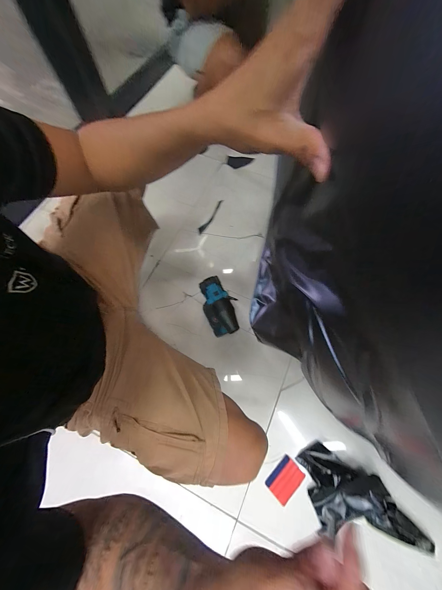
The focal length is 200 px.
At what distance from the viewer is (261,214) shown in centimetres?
90.6

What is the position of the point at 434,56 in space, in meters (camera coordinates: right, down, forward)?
(0.182, -0.204, 0.175)

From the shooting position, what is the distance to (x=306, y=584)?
5.25 inches

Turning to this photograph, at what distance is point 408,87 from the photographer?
0.670 ft

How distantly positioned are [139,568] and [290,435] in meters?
0.549

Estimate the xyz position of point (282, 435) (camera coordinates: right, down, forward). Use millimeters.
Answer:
(191, 439, 641)

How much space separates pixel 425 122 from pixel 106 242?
20.40 inches

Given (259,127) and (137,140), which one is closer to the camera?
(259,127)

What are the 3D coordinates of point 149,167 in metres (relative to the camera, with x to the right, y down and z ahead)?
(-0.088, -0.158, 0.254)

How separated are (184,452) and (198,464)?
0.097 ft

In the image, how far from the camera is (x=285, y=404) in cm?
67.9

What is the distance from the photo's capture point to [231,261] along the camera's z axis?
0.824 metres

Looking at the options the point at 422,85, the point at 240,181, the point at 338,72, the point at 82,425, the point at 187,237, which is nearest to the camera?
the point at 338,72

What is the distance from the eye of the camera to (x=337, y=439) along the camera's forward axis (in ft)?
1.935

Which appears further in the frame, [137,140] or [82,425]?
[82,425]

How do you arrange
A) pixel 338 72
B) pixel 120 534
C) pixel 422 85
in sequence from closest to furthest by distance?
pixel 338 72, pixel 422 85, pixel 120 534

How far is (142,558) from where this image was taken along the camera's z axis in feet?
0.680

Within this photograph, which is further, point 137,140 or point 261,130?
point 137,140

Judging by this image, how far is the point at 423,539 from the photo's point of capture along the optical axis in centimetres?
53.6

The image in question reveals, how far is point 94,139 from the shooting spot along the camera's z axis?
257mm

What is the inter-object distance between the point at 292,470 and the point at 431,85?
0.807 meters

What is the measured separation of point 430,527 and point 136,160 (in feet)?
3.422

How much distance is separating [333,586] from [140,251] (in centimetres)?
53.5
